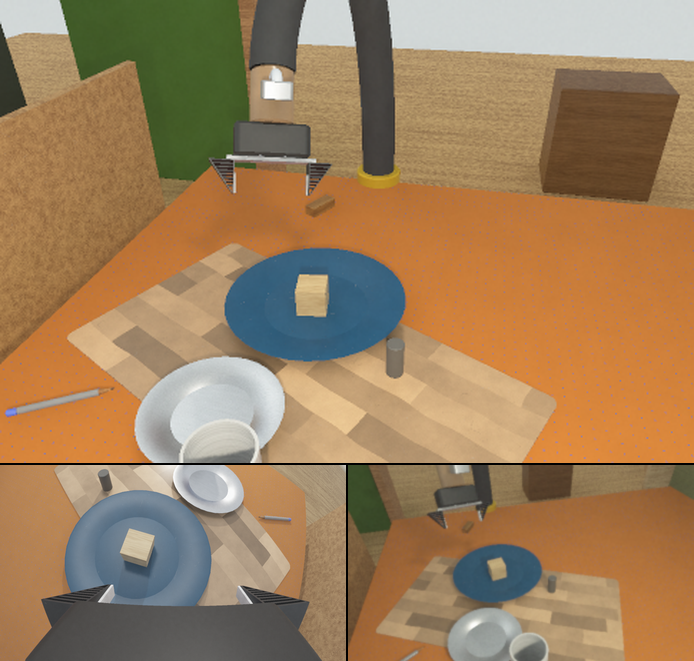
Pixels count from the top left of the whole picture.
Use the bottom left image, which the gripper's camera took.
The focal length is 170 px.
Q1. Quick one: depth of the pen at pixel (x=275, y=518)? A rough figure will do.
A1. 34cm

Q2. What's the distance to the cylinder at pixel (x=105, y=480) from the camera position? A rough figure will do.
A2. 27cm

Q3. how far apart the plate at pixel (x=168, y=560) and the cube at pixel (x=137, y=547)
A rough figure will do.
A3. 7cm

